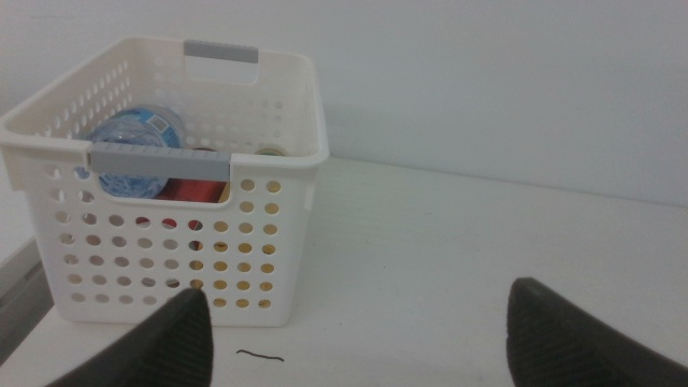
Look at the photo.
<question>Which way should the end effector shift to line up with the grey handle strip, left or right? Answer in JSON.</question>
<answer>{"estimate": "left"}</answer>
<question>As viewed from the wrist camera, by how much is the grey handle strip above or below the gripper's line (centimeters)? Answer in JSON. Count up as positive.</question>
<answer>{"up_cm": 2.3}</answer>
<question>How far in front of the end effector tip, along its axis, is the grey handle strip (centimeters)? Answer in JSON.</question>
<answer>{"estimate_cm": 41.0}</answer>
